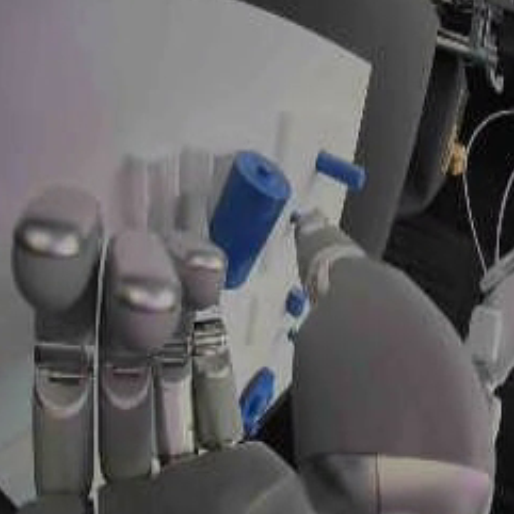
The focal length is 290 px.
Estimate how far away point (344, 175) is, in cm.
21.3
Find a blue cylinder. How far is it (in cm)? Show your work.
Pixel: (254, 195)
Endpoints: (217, 207), (270, 234)
Size in the image = sqrt((270 - 217)^2 + (234 - 207)^2) = 59 px
Physical size ≈ 3.1 cm
Distance = focal length * physical size / size in the image = 290 * 3.1 / 59 = 15.2 cm
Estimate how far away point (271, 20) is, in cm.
14.6
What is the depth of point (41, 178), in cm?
9.4
